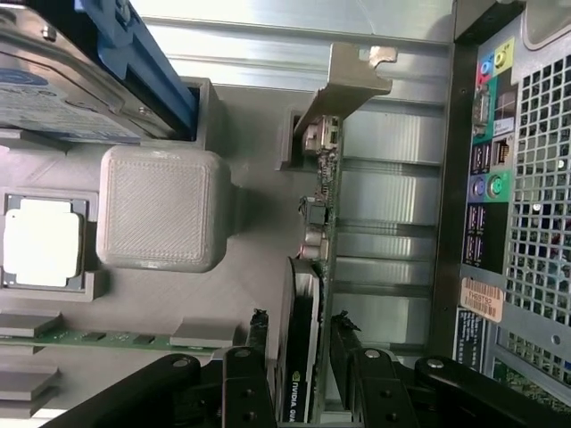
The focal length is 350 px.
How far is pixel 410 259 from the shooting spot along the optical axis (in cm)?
23.0

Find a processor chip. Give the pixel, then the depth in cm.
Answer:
(40,240), 20.0 cm

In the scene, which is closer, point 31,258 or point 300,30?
point 31,258

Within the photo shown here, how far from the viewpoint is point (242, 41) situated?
0.733 ft

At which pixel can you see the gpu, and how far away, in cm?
[305, 285], 14.8 cm

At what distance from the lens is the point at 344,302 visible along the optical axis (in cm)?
23.0

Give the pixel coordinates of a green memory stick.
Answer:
(108, 339)

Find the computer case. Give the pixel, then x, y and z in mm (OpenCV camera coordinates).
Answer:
(490, 178), at (113, -22, 192)

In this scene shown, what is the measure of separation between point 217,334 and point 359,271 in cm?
9.8

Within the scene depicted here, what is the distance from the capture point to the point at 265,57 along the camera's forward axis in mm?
224

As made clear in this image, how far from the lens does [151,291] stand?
22.0cm

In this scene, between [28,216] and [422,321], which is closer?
[28,216]

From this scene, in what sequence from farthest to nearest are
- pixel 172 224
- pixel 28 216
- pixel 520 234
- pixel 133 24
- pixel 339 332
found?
pixel 28 216
pixel 520 234
pixel 339 332
pixel 133 24
pixel 172 224

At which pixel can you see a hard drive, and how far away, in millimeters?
(62, 90), 113 millimeters

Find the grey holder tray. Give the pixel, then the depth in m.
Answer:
[250, 267], 0.222 m

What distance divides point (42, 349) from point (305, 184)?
0.639 feet

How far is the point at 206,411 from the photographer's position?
93mm

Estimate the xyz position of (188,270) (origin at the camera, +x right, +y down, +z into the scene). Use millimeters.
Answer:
(-22, 12, 82)

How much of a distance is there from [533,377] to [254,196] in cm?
17.7

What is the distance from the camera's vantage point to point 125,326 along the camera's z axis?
22.0cm

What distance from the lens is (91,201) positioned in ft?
0.67

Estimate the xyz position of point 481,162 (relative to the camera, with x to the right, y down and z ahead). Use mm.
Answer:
(113, -32, 201)

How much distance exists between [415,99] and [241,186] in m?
0.13
